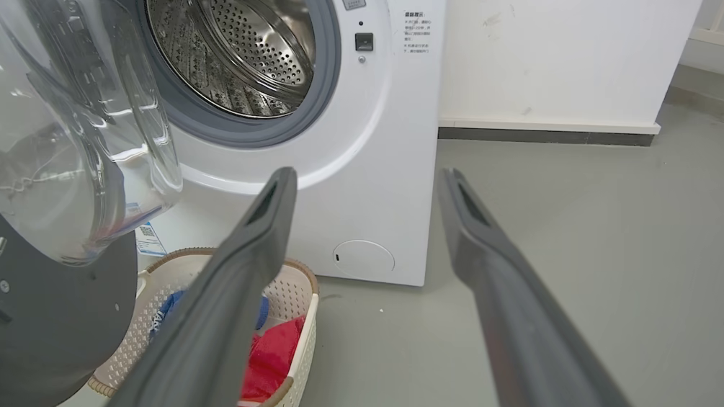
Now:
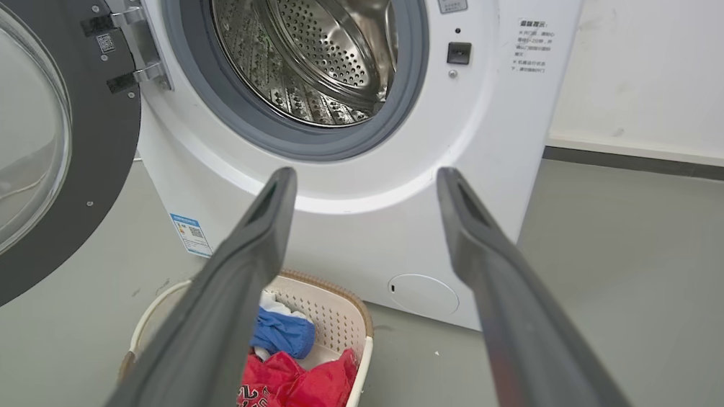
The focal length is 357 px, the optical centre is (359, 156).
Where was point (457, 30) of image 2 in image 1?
[360, 23]
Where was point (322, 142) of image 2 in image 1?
[259, 130]
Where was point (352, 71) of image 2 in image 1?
[289, 71]
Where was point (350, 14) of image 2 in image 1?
[282, 18]
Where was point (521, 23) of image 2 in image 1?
[406, 14]
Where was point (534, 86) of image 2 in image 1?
[423, 63]
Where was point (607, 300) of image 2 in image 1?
[523, 250]
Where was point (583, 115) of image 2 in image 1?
[497, 98]
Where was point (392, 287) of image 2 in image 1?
[336, 256]
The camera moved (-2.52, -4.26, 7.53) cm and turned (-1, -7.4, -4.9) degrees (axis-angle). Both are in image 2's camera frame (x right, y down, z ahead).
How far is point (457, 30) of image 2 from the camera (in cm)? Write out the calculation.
Match in image 1: (360, 23)
Lens distortion: small
Without the rotation = (360, 23) rotated by (1, 7.4, 4.9) degrees = (418, 17)
Disparity in x = 418 - 457 = -39 px
Pixels from centre = 418 - 359 = 59 px
Depth = (focal length × move right - pixels from centre × move ahead) / disparity = (357 × (-2.52) - 59 × 7.53) / (-39) = (-899.64 - 444.27) / (-39) = -1343.91 / (-39) = 34.5 cm
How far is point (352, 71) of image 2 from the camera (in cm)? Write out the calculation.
Match in image 1: (289, 71)
Lens distortion: small
Without the rotation = (289, 71) rotated by (1, 7.4, 4.9) degrees = (343, 62)
Disparity in x = 343 - 352 = -9 px, too small to triangulate
Estimated depth ≈ 81.2 cm
